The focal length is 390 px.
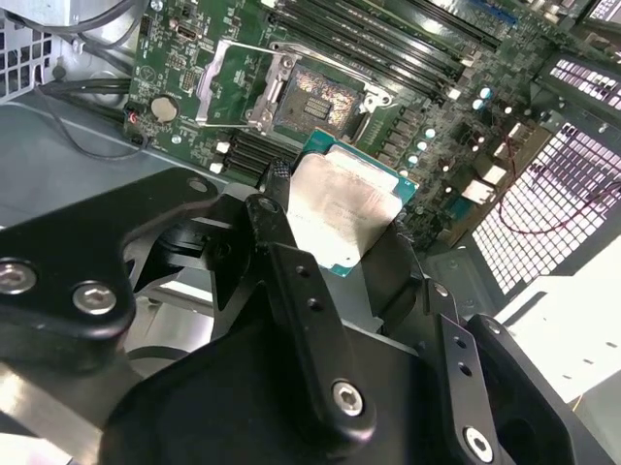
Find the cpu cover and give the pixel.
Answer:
[204, 97]

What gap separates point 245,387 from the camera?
0.065 metres

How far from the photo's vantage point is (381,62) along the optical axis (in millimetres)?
287

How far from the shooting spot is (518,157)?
1.006ft

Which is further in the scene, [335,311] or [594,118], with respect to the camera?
[594,118]

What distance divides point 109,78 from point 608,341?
62.7 cm

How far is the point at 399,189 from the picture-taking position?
0.148 metres

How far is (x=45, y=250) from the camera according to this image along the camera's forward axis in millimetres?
66

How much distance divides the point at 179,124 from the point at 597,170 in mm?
304

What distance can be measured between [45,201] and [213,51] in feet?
0.517

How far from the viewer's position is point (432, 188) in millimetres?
350

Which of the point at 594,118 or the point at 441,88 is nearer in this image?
the point at 594,118

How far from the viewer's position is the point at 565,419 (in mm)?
86

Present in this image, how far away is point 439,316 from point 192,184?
7.3cm

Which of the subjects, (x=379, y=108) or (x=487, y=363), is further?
(x=379, y=108)

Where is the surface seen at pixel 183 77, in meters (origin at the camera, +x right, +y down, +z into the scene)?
(-0.097, -0.120, 0.299)

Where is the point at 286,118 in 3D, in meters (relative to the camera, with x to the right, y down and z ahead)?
(-0.018, -0.091, 0.312)

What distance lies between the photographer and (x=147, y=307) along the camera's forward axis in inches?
17.06
